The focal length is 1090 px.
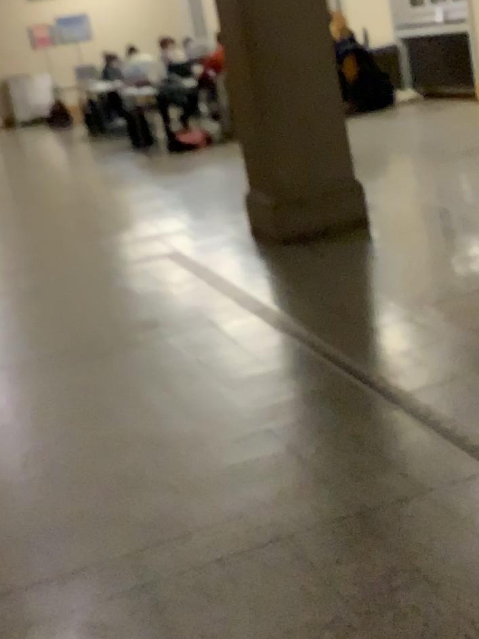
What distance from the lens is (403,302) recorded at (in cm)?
478

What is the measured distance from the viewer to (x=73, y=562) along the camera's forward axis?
306 centimetres

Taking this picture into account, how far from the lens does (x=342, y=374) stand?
4.11 meters

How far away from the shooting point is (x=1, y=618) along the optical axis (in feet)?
9.28

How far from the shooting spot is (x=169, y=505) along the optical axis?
330 cm

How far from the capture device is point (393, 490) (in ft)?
10.2

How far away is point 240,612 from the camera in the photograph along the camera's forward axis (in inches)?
104

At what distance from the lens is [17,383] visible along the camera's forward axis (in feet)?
15.4

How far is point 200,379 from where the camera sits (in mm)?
4356
